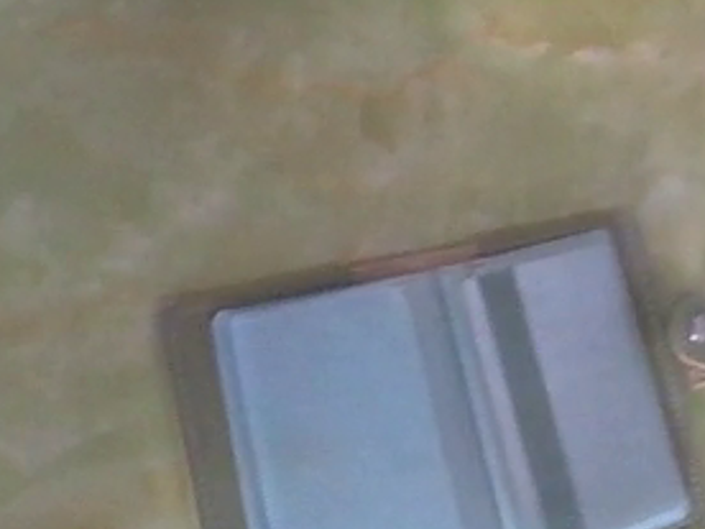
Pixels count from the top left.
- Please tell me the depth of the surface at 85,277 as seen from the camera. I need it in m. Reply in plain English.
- Looks like 0.283 meters.
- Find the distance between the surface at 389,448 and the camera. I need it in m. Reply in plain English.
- Estimated at 0.291 meters.
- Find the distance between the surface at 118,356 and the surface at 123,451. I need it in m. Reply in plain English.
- About 0.025 meters, straight-line.
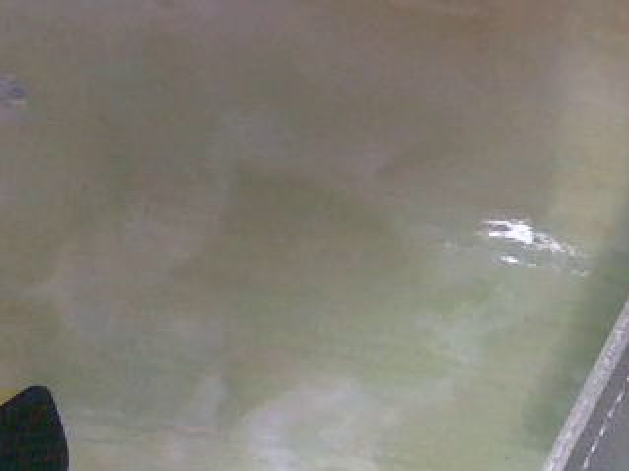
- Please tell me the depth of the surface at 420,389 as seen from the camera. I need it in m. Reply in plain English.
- Looks like 0.109 meters.
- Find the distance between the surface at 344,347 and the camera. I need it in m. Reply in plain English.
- Estimated at 0.105 meters.
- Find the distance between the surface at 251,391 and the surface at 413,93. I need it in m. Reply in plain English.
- About 0.047 meters, straight-line.
